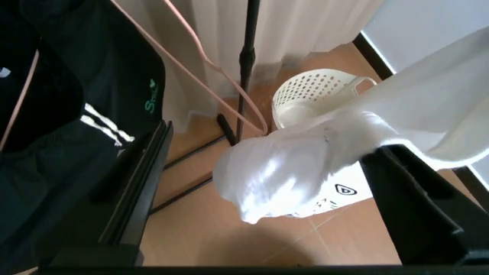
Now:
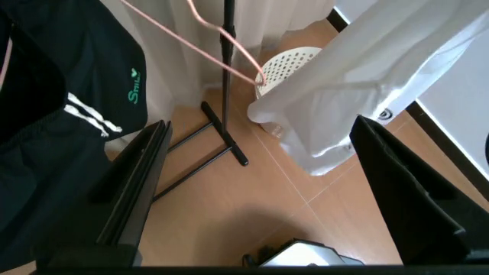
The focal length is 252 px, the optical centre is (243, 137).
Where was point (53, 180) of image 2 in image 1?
[61, 187]
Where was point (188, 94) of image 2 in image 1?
[205, 105]
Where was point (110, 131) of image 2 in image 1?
[123, 140]
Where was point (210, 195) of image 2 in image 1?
[217, 209]
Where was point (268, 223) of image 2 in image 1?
[273, 244]
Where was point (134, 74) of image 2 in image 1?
[152, 84]
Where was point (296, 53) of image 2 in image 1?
[317, 75]
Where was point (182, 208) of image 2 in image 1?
[188, 219]
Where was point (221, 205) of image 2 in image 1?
[226, 219]
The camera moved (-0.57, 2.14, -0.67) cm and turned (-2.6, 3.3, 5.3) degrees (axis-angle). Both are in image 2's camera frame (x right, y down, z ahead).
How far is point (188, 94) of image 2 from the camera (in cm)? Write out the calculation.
In image 1: (205, 105)
Lens distortion: small
Corrected for the turn = (205, 105) rotated by (2.6, -3.3, -5.3) degrees = (186, 97)
Shift in y = 97 − 94 = 3 px, too small to triangulate
Depth by eye ≈ 124.0 cm
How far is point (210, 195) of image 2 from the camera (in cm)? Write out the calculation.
In image 1: (217, 209)
Lens distortion: small
Corrected for the turn = (217, 209) rotated by (2.6, -3.3, -5.3) degrees = (209, 200)
Shift in y = 200 − 195 = 5 px, too small to triangulate
Depth by eye ≈ 124.7 cm
